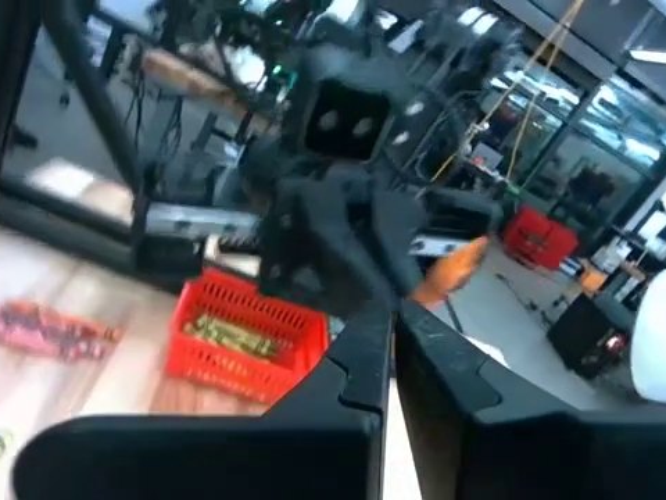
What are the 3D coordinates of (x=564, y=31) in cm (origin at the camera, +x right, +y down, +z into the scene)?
(203.6, -192.5, 382.1)

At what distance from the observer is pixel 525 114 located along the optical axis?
13.504 feet

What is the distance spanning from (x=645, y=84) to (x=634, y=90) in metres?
0.099

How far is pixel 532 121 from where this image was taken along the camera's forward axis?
4.140 m

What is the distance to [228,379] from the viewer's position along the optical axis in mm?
414

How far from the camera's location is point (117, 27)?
1383 millimetres

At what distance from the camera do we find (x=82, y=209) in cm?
52.5

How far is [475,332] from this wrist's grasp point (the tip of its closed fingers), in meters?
3.059

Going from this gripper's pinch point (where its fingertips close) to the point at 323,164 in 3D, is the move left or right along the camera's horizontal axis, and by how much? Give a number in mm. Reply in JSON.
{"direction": "left", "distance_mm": 20}

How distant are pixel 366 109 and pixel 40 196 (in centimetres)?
43.8

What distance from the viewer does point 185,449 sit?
0.112ft

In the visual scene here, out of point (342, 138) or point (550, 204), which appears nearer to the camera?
point (342, 138)

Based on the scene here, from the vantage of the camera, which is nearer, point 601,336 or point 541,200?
point 601,336

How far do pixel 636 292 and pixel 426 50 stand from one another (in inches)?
149.75

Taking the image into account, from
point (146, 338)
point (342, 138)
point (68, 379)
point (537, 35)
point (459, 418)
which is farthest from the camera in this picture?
point (537, 35)

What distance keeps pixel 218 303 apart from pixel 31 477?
0.462 meters

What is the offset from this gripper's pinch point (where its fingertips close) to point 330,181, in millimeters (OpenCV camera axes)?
(-17, -49, 101)

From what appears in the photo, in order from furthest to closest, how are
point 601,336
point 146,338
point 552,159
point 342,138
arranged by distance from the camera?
point 552,159 → point 601,336 → point 146,338 → point 342,138

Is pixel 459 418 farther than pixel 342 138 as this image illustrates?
No

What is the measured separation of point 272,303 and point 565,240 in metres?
4.720

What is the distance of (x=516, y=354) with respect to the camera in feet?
9.821

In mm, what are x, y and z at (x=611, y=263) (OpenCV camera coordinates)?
(2438, 115, 3805)

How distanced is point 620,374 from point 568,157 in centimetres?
202.7

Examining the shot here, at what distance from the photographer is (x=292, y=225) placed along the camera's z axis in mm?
196

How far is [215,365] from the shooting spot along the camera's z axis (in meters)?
0.403

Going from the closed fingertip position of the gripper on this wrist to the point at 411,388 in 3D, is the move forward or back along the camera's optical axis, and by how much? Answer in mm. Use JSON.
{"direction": "back", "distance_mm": 21}

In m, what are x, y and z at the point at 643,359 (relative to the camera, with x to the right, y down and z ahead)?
(0.280, 0.098, 0.390)
